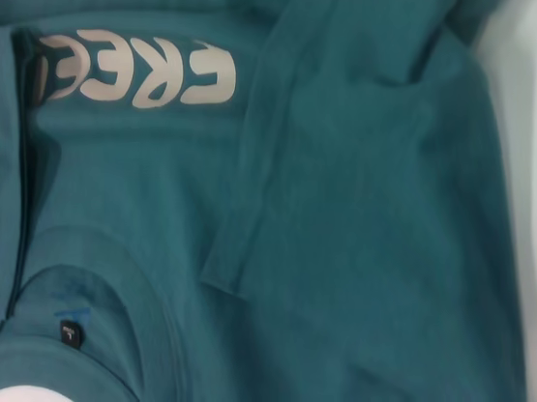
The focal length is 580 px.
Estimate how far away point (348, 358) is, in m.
0.27
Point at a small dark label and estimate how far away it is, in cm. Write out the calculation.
Position in the image: (72, 334)
Edge pixels: (71, 322), (71, 347)
Size in the image = 347 − 322 = 25 px
Real size ≈ 1.5 cm
Distance = focal length × real size ÷ size in the image = 580 × 1.5 ÷ 25 = 34.8 cm
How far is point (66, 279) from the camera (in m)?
0.36
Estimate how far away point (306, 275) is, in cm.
27.7
